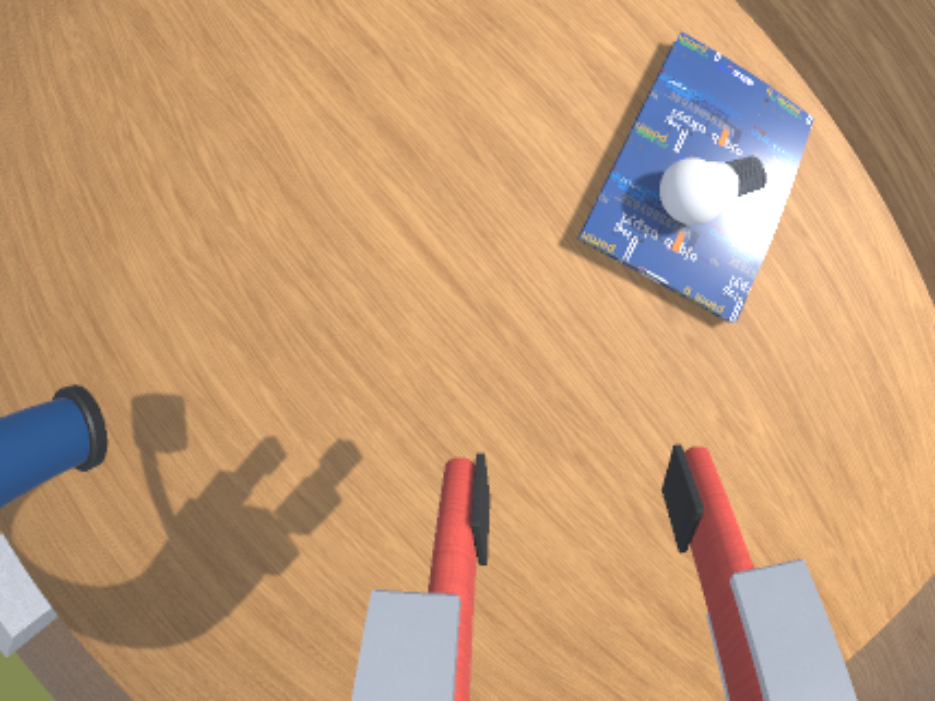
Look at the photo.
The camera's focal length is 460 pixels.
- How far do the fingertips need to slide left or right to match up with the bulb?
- 102 mm to the right
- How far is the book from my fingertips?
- 290 mm
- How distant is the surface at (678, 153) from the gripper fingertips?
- 265 mm
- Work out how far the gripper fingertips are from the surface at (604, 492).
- 238 mm
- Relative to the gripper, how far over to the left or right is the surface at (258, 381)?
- 224 mm to the left
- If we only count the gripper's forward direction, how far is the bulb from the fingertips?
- 184 mm
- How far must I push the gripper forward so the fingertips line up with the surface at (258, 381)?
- 177 mm
